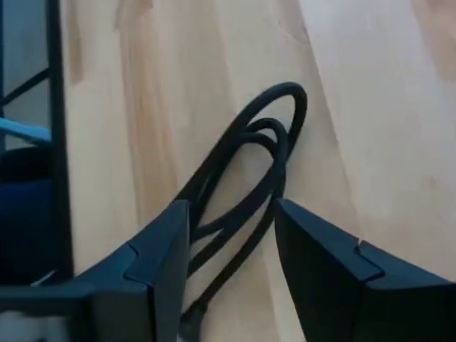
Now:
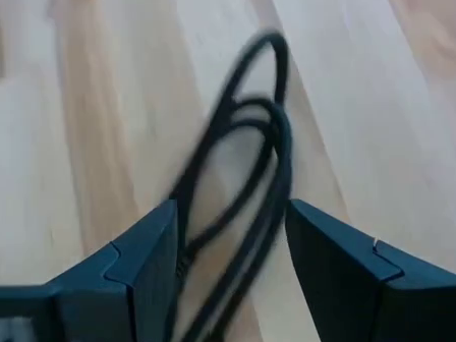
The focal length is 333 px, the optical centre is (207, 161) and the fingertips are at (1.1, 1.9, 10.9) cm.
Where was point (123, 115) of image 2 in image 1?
[172, 116]
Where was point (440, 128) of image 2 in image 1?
[449, 127]
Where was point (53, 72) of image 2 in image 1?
[118, 76]
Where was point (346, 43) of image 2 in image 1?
[367, 45]
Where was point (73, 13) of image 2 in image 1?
[134, 24]
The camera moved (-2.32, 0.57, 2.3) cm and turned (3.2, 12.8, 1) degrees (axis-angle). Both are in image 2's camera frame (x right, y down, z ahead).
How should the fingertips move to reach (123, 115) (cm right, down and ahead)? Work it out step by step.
Same point in image 1: (172, 116)
Lens distortion: small
With the camera's turn undone = (172, 116) rotated by (-3.2, -12.8, -1) degrees = (93, 134)
Shift in x = 93 - 123 = -30 px
Pixels from centre = 93 - 207 = -114 px
Depth = (focal length · move right - pixels from centre · move ahead) / shift = (333 · (-2.32) - (-114) · 2.3) / (-30) = (-772.56 - (-262.2)) / (-30) = -510.36 / (-30) = 17.0 cm
Right of the camera = (x - centre x) · depth / focal length = (123 - 207) · 17.0 / 333 = -4.3 cm
Down from the camera = (y - centre y) · depth / focal length = (115 - 161) · 17.0 / 333 = -2.3 cm
Offset = (right, down, depth) - fingertips = (-4.3, -2.3, 17.0) - (1.1, 1.9, 10.9) = (-5.4, -4.2, 6.1) cm
Between the fingers? no
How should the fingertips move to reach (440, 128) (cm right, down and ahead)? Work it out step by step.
Same point in image 1: (449, 127)
Lens distortion: small
With the camera's turn undone = (449, 127) rotated by (-3.2, -12.8, -1) degrees = (349, 146)
Shift in x = 349 - 440 = -91 px
Pixels from centre = 349 - 207 = 142 px
Depth = (focal length · move right - pixels from centre · move ahead) / shift = (333 · (-2.32) - 142 · 2.3) / (-91) = (-772.56 - 326.6) / (-91) = -1099.16 / (-91) = 12.1 cm
Right of the camera = (x - centre x) · depth / focal length = (440 - 207) · 12.1 / 333 = 8.5 cm
Down from the camera = (y - centre y) · depth / focal length = (128 - 161) · 12.1 / 333 = -1.2 cm
Offset = (right, down, depth) - fingertips = (8.5, -1.2, 12.1) - (1.1, 1.9, 10.9) = (7.4, -3.1, 1.2) cm
Between the fingers? no
